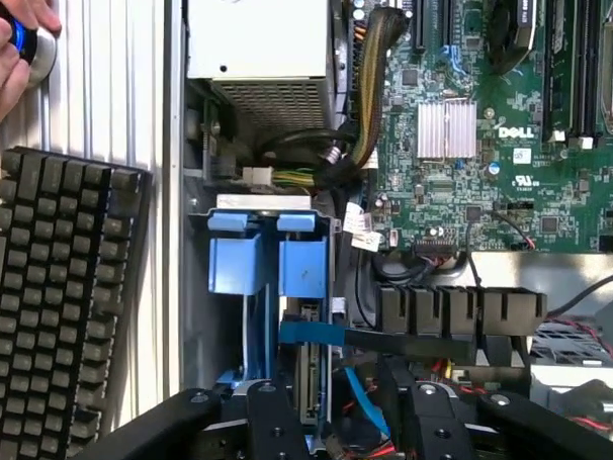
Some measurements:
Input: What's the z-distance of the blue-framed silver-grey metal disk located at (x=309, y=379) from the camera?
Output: About 19.3 centimetres
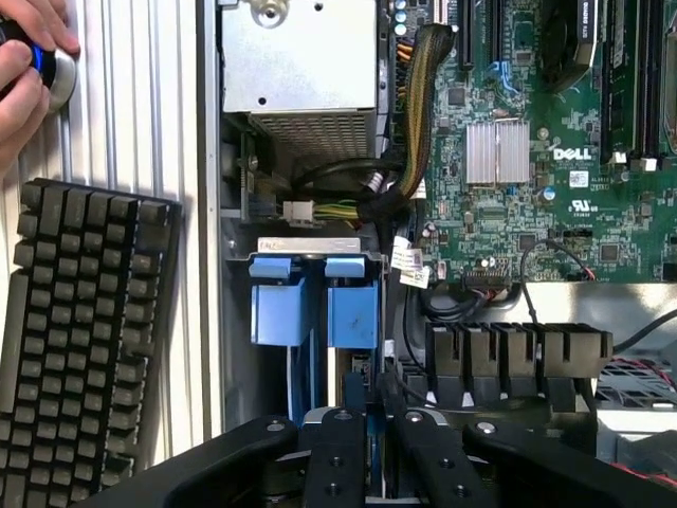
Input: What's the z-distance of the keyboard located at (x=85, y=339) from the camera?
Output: About 32.8 centimetres
